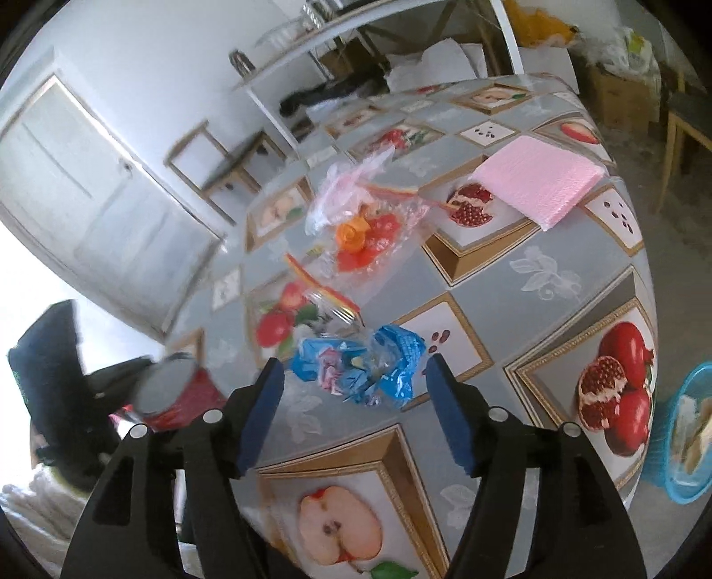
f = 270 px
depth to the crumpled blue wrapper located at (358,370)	14.7 cm.
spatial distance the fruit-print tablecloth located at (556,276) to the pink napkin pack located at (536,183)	7.8 cm.
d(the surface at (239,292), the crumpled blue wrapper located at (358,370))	24.6 cm.
